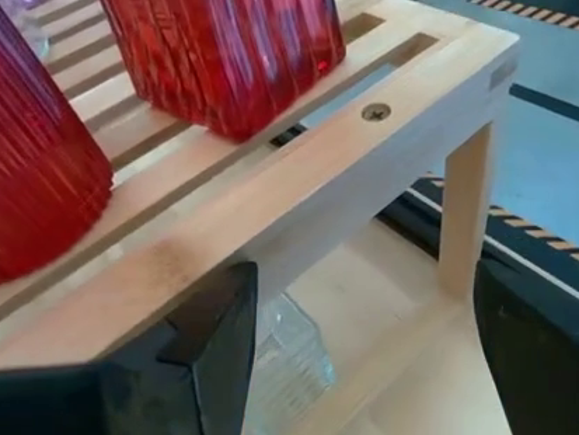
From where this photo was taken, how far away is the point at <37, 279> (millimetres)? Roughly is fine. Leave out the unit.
114
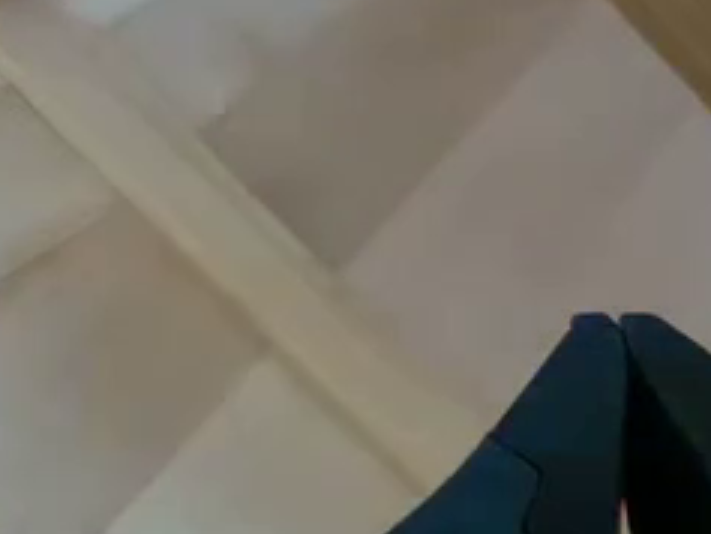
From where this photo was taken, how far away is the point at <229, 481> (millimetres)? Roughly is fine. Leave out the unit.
221
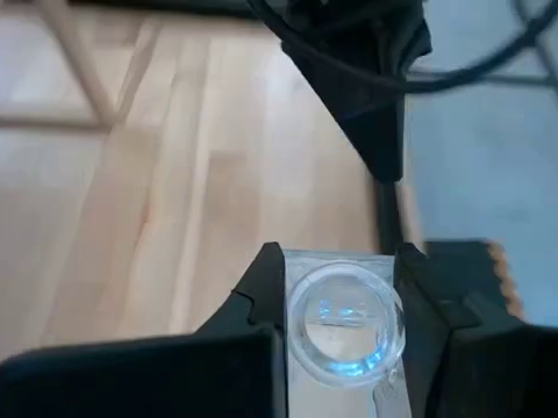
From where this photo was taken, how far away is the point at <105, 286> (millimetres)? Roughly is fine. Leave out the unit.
282
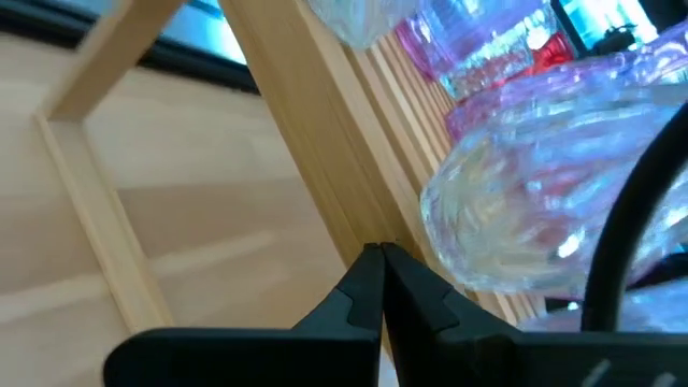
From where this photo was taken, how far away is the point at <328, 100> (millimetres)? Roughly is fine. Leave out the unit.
106
